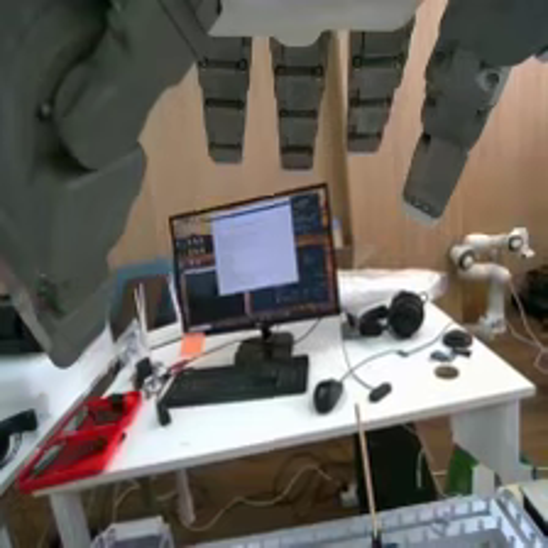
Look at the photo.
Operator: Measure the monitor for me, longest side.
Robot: approximately 522 mm
